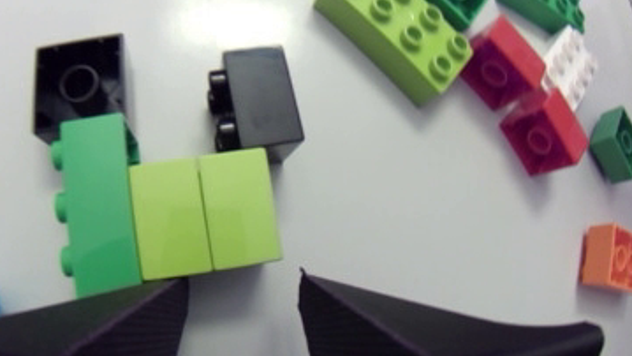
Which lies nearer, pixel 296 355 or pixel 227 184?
pixel 227 184

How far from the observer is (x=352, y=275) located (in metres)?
0.144

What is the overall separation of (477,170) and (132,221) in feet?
0.463

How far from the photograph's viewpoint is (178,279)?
0.325 ft

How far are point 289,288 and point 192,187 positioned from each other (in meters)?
0.055

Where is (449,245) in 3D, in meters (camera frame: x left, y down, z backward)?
(-0.056, 0.027, -0.158)

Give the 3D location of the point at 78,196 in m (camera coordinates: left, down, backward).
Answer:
(0.063, 0.005, -0.094)

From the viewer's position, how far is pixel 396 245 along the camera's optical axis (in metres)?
0.151

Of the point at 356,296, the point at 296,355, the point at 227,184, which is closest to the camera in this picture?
the point at 356,296

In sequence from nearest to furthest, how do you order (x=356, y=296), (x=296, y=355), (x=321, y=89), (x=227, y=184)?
1. (x=356, y=296)
2. (x=227, y=184)
3. (x=296, y=355)
4. (x=321, y=89)

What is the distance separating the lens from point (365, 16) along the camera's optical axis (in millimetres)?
144

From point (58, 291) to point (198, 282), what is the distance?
5.0 cm

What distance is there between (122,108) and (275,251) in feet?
0.213

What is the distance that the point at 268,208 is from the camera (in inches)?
4.23

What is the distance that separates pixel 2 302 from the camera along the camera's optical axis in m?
0.105

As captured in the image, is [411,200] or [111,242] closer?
[111,242]

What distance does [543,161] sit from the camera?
0.169 metres

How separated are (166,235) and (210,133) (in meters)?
0.050

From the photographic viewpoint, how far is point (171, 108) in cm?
13.6

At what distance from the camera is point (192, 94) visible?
13.9 centimetres

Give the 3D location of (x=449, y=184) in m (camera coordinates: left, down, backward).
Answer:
(-0.057, 0.003, -0.163)

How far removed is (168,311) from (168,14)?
115 mm

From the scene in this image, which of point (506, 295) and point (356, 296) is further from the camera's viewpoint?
point (506, 295)
